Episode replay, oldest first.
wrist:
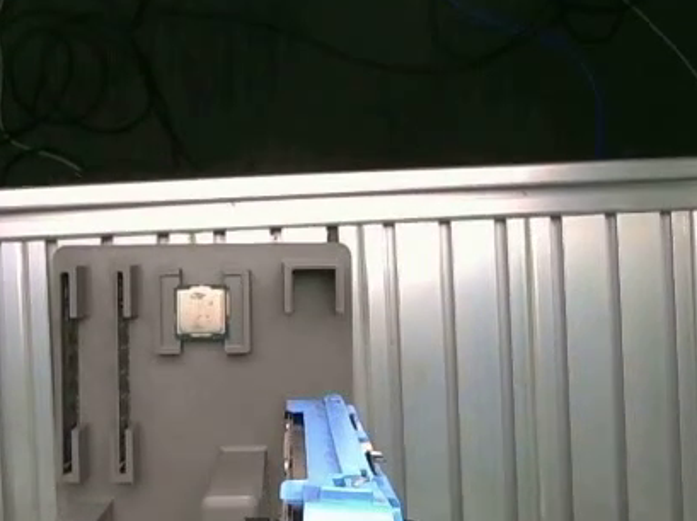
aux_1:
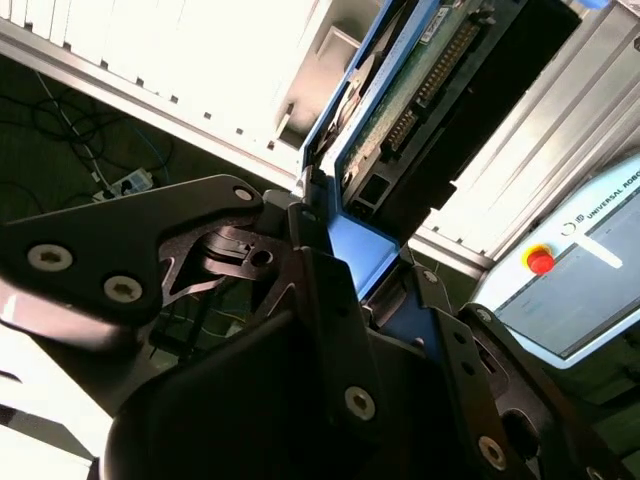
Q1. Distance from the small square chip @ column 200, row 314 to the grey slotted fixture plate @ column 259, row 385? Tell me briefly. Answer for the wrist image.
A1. Best guess: 2.6 inches.

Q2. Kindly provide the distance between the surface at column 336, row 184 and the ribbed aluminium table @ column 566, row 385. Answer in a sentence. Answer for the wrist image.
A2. That's roughly 8.6 inches.

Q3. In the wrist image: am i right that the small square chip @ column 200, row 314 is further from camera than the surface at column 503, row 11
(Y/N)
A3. N

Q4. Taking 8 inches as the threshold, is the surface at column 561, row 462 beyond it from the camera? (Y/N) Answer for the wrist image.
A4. Y

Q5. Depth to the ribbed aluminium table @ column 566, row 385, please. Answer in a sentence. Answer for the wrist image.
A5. The depth is 19.3 inches.

